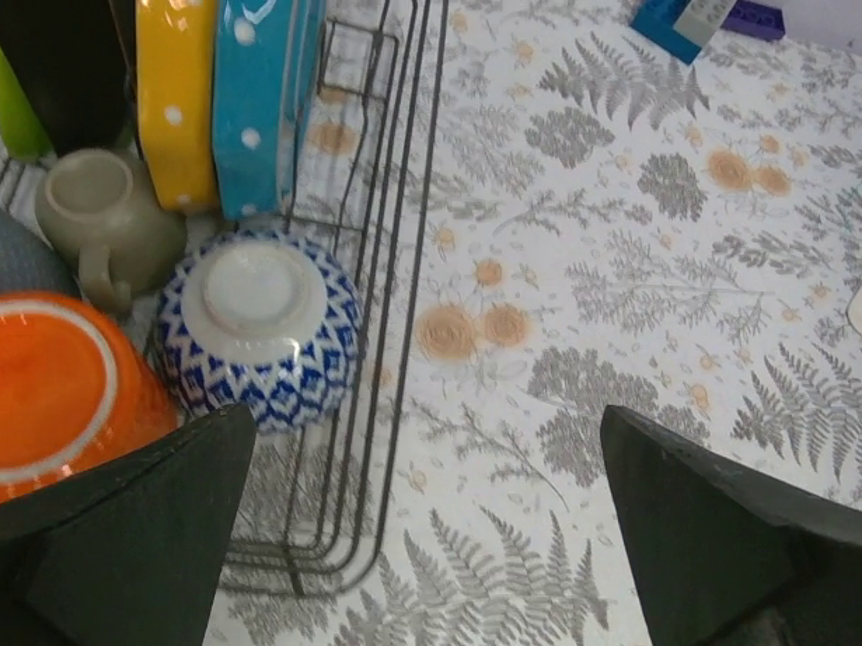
- How close are the fingertips to the orange mug, distance-wise in cm? Roughly is fine.
- around 17 cm
- Along the approach direction, how far must the gripper still advance to reach the blue white-dotted plate seen at (252,97) in cm? Roughly is fine.
- around 15 cm
- Compute the depth of the lime-green plate seen at (17,114) in camera coordinates. Measure in cm. Roughly is fine.
- around 28 cm
- Give me the fingertip distance to the black square plate seen at (65,62). Measure in cm. Roughly is fine.
- around 25 cm
- Relative to my gripper, is the yellow white-dotted plate seen at (177,97) on the left or the right?
- left
- From the jaws, how far left or right is the lime-green plate seen at (17,114) in cm? Roughly is fine.
- 19 cm left
- quick check: the blue-and-white patterned bowl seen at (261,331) left or right of the tool tip
- left
- Is my end effector aligned on the blue white-dotted plate seen at (252,97) inside 3 cm? Write 1 for yes and 0 for no.
- 0
